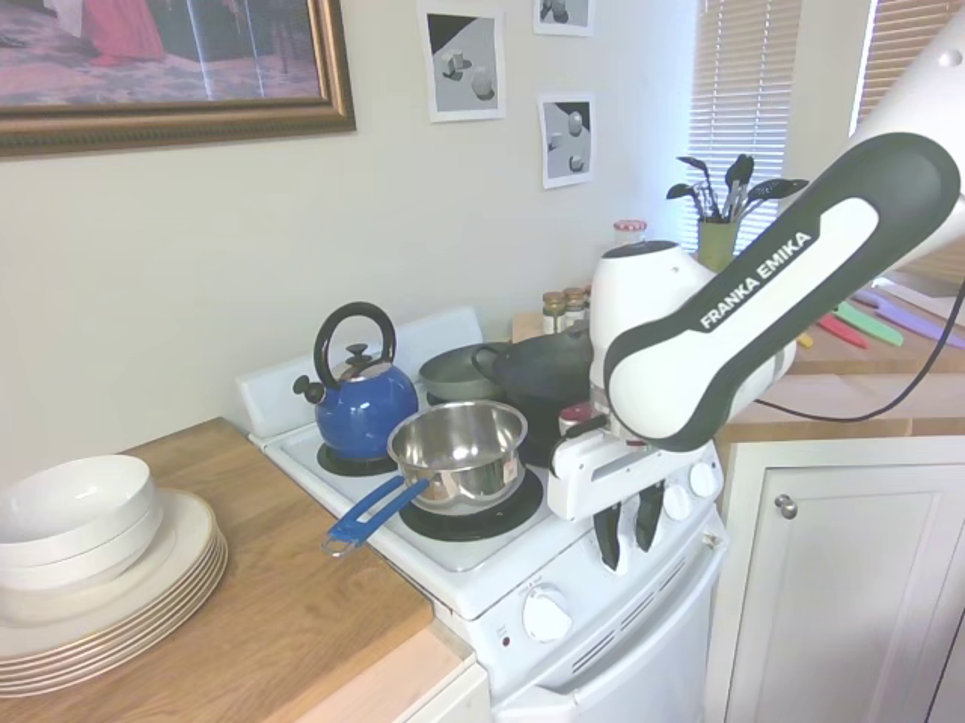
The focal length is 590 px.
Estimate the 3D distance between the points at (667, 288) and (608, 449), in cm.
16.3
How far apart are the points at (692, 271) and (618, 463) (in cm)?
20.1
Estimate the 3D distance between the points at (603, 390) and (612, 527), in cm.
15.8
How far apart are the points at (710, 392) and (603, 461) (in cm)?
19.5
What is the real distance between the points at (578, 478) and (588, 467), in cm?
1.5
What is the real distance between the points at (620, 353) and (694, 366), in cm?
5.7
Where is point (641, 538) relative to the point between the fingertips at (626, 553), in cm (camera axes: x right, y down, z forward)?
1.8, -1.6, 0.4
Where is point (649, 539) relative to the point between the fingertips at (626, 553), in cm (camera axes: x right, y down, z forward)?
2.4, -1.6, -0.4
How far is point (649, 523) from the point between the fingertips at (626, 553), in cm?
4.5
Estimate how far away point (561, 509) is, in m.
0.57
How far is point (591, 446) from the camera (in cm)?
55.4
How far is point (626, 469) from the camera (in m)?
0.59
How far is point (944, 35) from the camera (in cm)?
32.2
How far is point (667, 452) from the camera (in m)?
0.62
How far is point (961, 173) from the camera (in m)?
0.30
